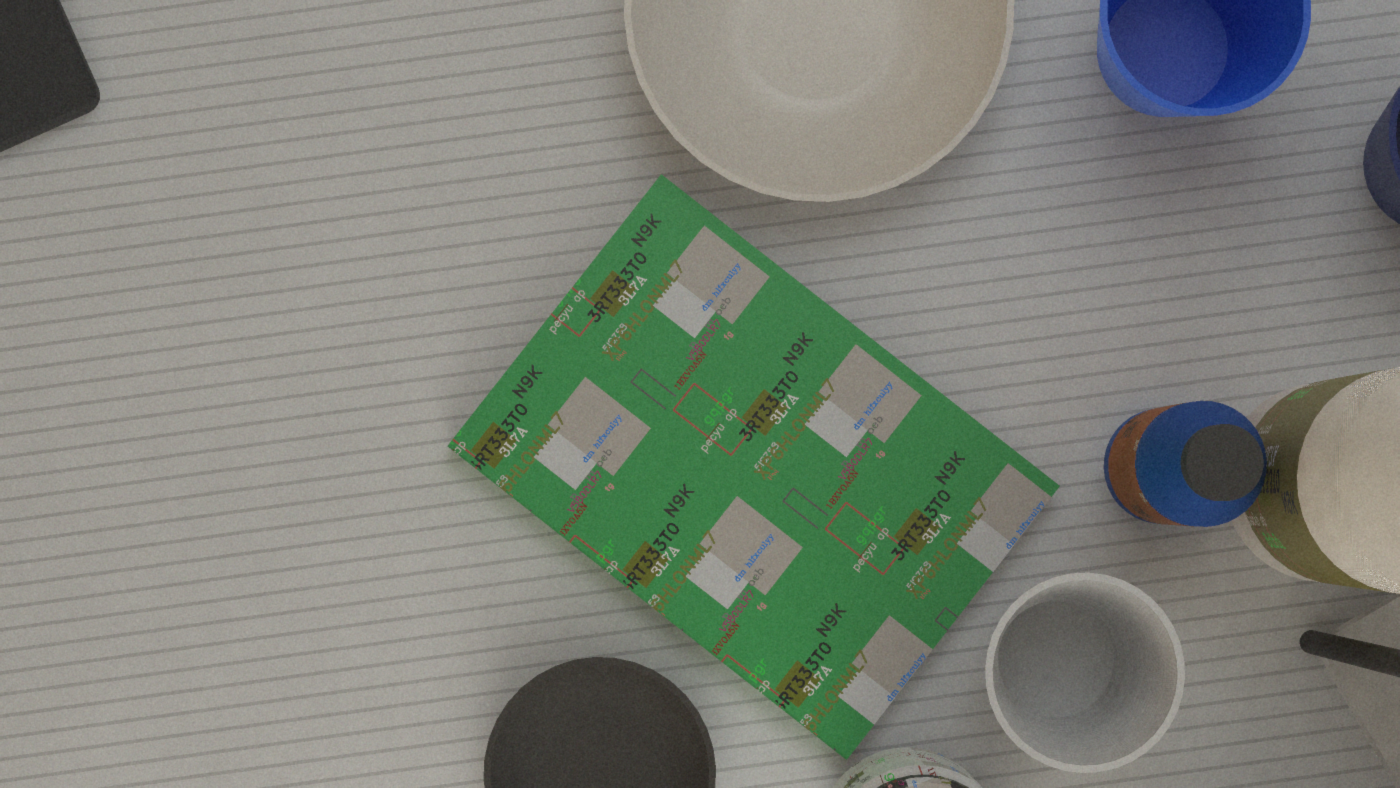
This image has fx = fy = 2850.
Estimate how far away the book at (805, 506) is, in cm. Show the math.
Actual span ~ 22.0 cm
Edges: (555, 310), (953, 622)
Span in pixels = sqrt((953 - 555)**2 + (622 - 310)**2) = 506 px
Distance from the camera = focal length * actual span / span in pixels = 2850 * 22.0 / 506 = 123.9 cm
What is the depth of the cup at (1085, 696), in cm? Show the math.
Actual span ~ 8.1 cm
Edges: (1085, 573), (1085, 772)
Span in pixels = 772 - 573 = 199 px
Distance from the camera = focal length * actual span / span in pixels = 2850 * 8.1 / 199 = 116.0 cm
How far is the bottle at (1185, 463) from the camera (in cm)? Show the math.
Actual span ~ 4.9 cm
Edges: (1185, 403), (1185, 525)
Span in pixels = 525 - 403 = 122 px
Distance from the camera = focal length * actual span / span in pixels = 2850 * 4.9 / 122 = 114.5 cm
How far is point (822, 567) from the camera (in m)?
1.239
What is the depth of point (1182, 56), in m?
1.260
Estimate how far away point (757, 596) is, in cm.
123.9
